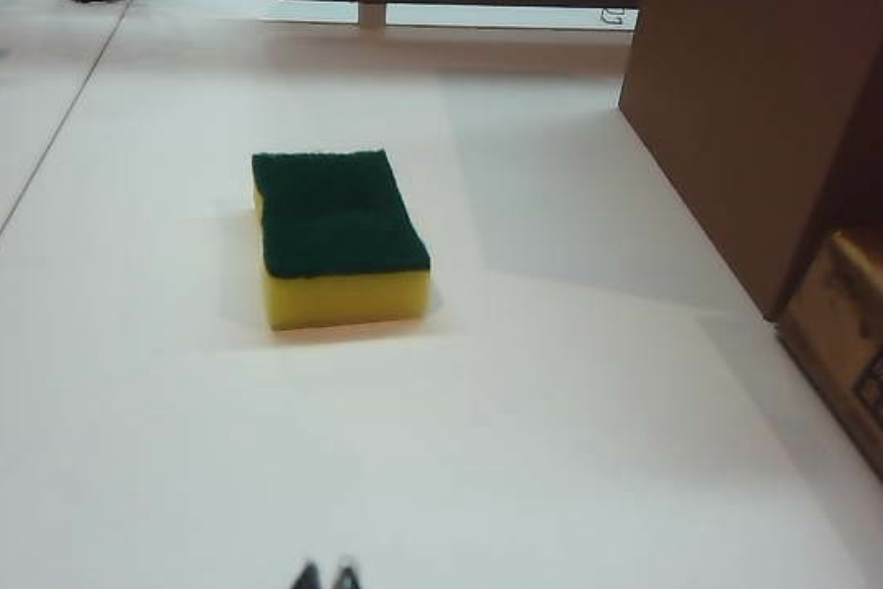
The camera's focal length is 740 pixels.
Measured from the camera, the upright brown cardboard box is thirty-three centimetres away.
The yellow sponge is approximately seven centimetres in width.
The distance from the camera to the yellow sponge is thirty-two centimetres.
